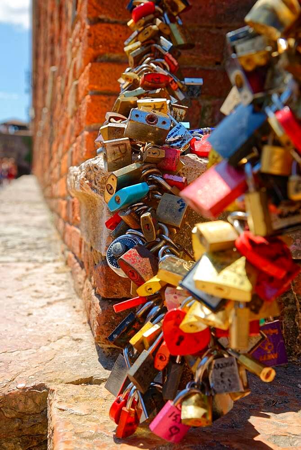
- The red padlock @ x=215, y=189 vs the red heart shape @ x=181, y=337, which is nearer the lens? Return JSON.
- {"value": "red padlock"}
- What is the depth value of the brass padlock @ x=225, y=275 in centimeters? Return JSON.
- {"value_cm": 50.3}
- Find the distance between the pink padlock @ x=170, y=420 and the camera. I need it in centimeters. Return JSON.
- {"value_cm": 56.8}
